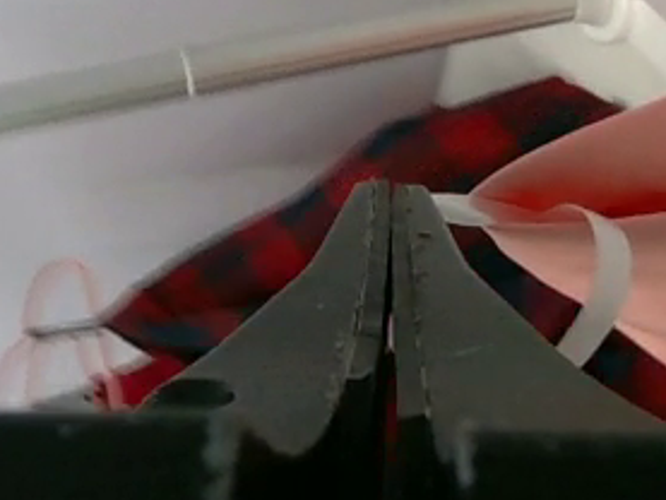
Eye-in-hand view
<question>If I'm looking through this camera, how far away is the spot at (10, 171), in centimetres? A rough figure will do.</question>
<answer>91 centimetres</answer>
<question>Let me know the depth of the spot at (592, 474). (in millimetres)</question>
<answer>32 millimetres</answer>
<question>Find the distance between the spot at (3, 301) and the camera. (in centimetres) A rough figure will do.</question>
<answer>104 centimetres</answer>
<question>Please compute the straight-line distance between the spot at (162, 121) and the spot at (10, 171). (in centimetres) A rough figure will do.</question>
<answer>15 centimetres</answer>
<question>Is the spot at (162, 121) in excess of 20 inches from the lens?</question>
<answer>yes</answer>
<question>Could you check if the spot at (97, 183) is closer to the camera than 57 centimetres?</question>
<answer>no</answer>
